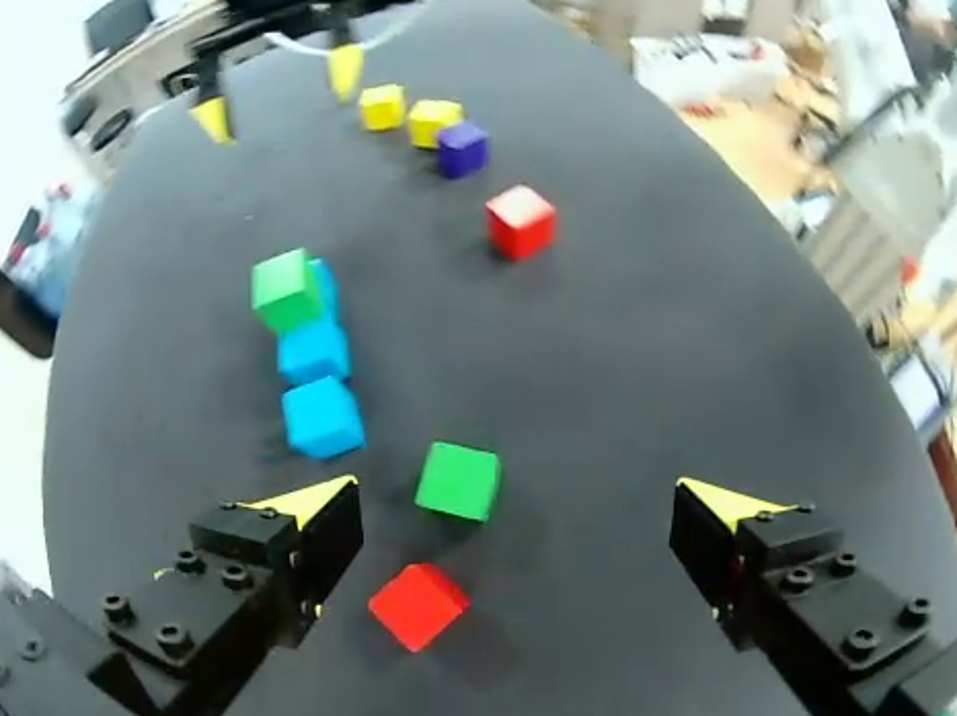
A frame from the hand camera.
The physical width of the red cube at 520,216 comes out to 43 millimetres.
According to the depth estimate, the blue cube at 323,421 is 193 millimetres from the camera.
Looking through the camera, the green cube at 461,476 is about 180 millimetres away.
